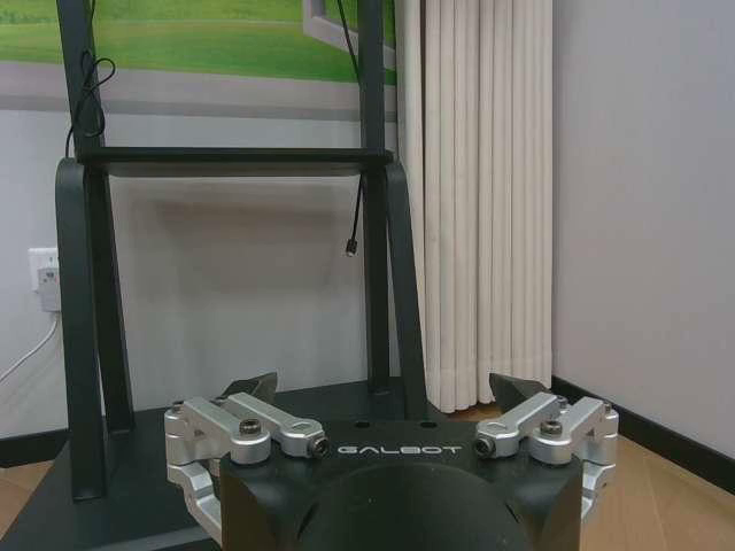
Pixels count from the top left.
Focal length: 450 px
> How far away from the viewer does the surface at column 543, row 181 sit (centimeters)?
Approximately 103 cm.
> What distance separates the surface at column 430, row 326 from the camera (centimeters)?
Approximately 99 cm.
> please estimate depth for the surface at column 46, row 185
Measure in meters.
Approximately 0.85 m.
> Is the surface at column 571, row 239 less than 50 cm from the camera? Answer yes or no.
No.
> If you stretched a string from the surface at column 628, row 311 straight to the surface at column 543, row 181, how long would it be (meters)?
Approximately 0.34 m.
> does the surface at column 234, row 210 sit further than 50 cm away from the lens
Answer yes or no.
Yes.
